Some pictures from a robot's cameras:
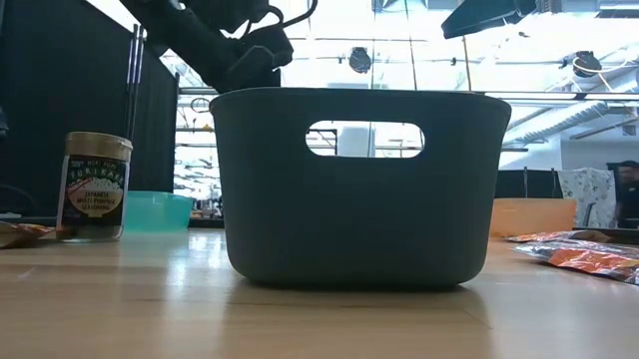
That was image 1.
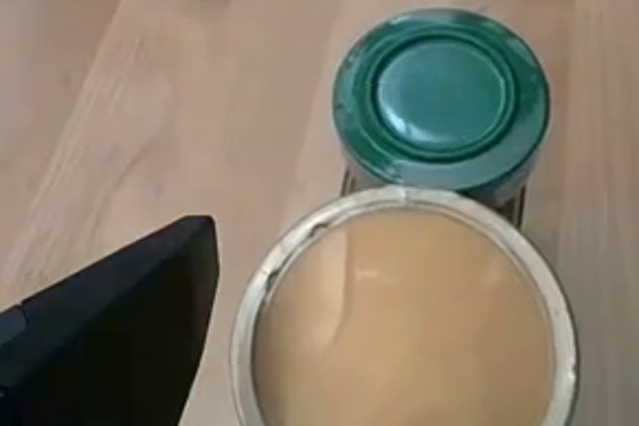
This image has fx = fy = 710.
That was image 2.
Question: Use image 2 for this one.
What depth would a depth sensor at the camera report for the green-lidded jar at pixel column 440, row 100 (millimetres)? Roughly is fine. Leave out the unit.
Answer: 145

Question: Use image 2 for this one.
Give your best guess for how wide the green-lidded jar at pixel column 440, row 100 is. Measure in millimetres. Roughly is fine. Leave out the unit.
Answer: 43

